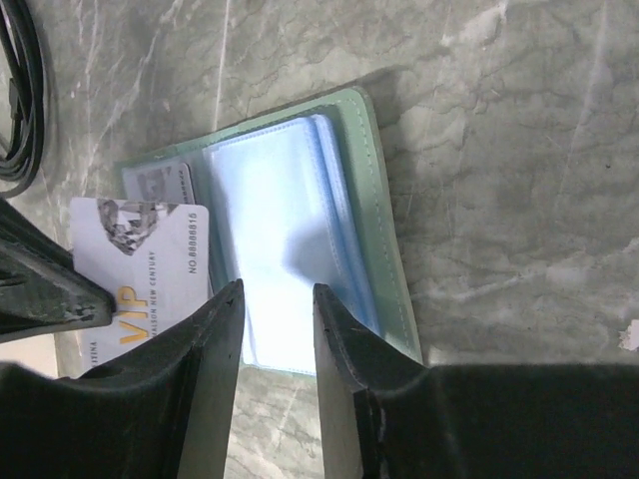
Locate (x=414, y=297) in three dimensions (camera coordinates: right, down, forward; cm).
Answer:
(3.0, 1.9, 14.0)

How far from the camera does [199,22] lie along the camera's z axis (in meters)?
0.169

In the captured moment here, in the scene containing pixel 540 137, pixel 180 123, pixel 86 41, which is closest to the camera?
pixel 540 137

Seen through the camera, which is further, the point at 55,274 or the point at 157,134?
the point at 157,134

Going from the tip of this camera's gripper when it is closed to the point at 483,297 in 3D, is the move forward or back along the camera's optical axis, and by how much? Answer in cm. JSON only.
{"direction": "back", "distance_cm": 2.1}

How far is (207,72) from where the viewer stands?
0.567 feet

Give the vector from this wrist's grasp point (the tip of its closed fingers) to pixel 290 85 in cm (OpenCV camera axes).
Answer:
(0.4, -7.2, 0.1)

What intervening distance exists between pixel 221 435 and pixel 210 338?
0.096ft

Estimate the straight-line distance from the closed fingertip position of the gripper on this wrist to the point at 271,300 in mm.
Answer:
22

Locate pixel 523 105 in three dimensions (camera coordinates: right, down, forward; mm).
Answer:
(50, -33, 109)

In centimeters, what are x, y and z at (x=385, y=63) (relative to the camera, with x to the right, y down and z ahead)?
(1.9, -5.2, 12.8)

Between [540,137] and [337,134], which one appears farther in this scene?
[337,134]

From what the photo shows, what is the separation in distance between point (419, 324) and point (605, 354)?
0.162ft

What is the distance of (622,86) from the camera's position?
0.319 ft

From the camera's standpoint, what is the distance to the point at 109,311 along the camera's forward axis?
171 millimetres

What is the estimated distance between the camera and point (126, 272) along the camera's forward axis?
0.172 metres

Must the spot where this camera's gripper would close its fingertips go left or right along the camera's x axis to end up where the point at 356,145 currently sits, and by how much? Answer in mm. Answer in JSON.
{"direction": "right", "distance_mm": 26}

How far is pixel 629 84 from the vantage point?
0.097 meters

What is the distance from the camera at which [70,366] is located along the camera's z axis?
1.163ft

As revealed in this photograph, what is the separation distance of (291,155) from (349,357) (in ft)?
0.266

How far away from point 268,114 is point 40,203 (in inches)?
9.70

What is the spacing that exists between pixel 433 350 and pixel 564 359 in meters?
0.037

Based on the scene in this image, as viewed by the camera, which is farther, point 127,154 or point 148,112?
point 127,154

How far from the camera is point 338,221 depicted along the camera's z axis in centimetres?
13.8

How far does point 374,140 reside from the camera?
0.415 ft

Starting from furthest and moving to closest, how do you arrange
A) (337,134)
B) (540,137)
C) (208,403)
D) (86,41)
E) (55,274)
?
(86,41)
(55,274)
(337,134)
(540,137)
(208,403)

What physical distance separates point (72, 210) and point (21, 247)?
0.024 metres
